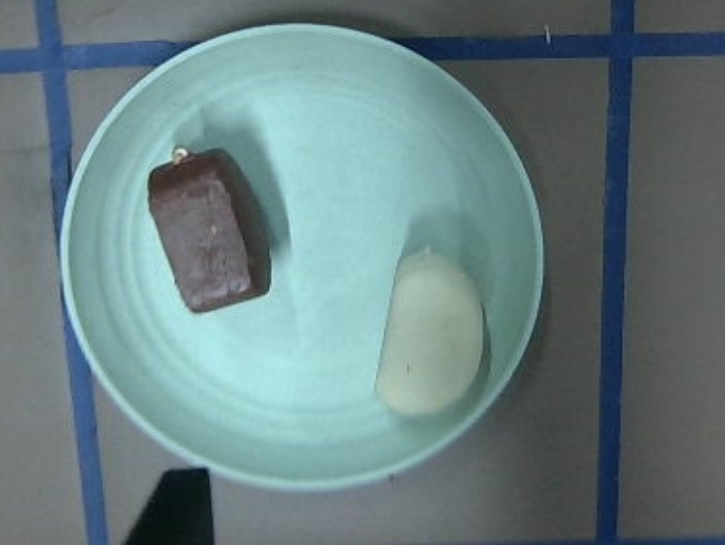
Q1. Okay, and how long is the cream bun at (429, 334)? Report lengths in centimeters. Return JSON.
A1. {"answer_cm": 6.6}

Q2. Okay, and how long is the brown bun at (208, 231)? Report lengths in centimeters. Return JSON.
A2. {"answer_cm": 6.4}

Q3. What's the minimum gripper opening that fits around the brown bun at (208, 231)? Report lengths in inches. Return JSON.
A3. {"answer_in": 1.6}

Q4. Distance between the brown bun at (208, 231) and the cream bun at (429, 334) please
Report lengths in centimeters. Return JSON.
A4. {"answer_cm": 9.7}

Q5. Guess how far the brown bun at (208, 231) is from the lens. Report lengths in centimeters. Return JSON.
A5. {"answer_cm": 34.8}

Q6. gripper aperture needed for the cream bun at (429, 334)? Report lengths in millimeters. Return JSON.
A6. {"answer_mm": 40}

